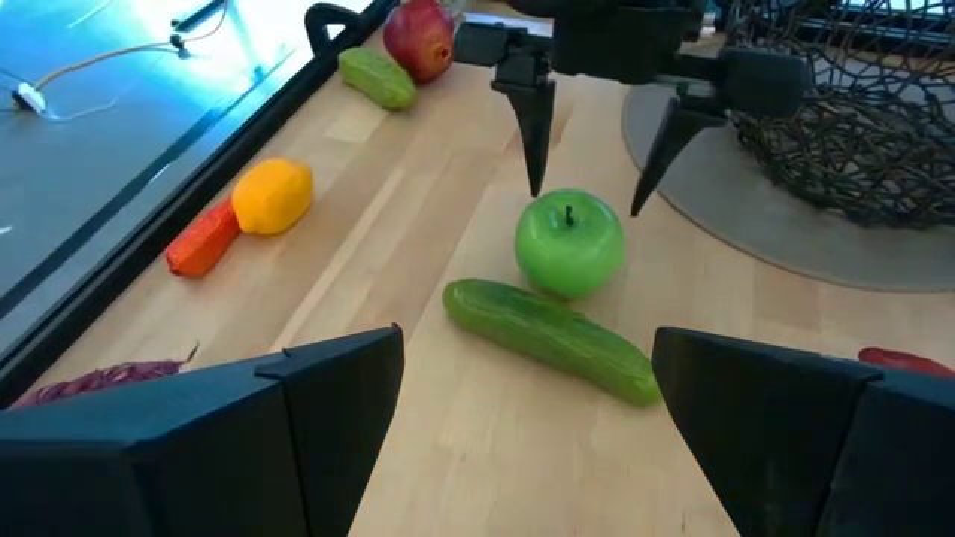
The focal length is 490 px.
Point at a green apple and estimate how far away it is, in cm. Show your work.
Position in the image: (569, 240)
Opposite edges: (529, 204), (605, 280)
Size in the image = √((605 − 529)² + (280 − 204)²) = 107 px
Real size ≈ 7.7 cm
Depth = focal length × real size ÷ size in the image = 490 × 7.7 ÷ 107 = 35.3 cm
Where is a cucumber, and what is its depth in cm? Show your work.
Position in the image: (523, 319)
Opposite edges: (544, 361), (568, 308)
Size in the image = √((568 − 544)² + (361 − 308)²) = 58 px
Real size ≈ 3.9 cm
Depth = focal length × real size ÷ size in the image = 490 × 3.9 ÷ 58 = 32.9 cm
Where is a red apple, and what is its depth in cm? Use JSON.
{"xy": [420, 27], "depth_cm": 50.8}
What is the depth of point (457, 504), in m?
0.285
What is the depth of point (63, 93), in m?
2.171
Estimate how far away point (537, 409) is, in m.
0.320
